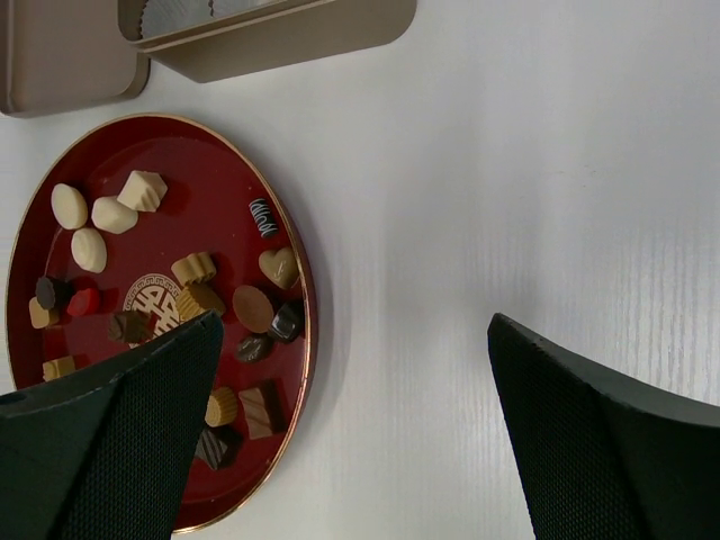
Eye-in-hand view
[request] Could you figure out which of the spot at <261, 133> and the spot at <561, 305> is farther away?
[reply] The spot at <261, 133>
[request] Could you figure out which of the spot at <92, 431> and the spot at <367, 84> is farther away?
[reply] The spot at <367, 84>
[request] Could you figure out which of the spot at <638, 124> and the spot at <413, 56> is farther away?
[reply] The spot at <413, 56>
[request] What's the camera depth reading for the spot at <426, 173>?
[reply] 0.261 meters
